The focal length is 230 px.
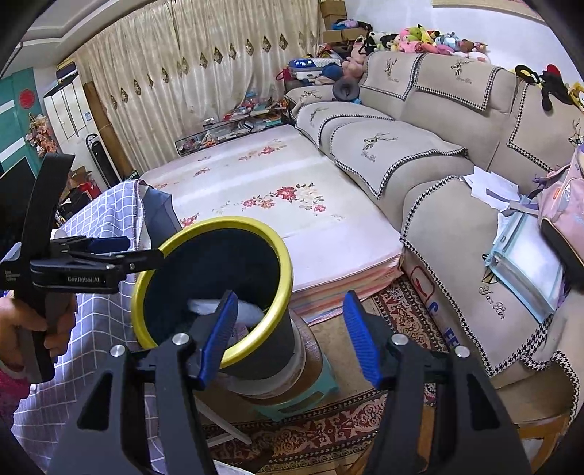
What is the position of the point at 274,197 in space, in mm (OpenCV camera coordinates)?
(-83, -228, 1210)

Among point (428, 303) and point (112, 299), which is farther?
point (428, 303)

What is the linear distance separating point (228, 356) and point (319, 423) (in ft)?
2.210

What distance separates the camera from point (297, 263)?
854mm

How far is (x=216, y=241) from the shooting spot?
1.153 ft

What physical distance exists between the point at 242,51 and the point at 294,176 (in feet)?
6.225

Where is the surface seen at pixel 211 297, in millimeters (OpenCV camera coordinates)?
(-149, 109, 398)

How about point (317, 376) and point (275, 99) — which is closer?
point (317, 376)

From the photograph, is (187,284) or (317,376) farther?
(317,376)

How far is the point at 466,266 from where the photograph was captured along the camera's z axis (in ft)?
1.542

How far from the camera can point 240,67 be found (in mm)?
1970

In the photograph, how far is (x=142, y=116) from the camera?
76.95 inches

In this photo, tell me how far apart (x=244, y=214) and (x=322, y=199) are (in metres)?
0.409

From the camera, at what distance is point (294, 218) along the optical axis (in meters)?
1.052

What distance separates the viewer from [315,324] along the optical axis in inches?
33.68

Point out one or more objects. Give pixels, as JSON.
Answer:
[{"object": "sofa covers", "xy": [493, 303]}]

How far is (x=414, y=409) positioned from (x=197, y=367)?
2.76 inches

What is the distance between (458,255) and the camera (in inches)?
19.77
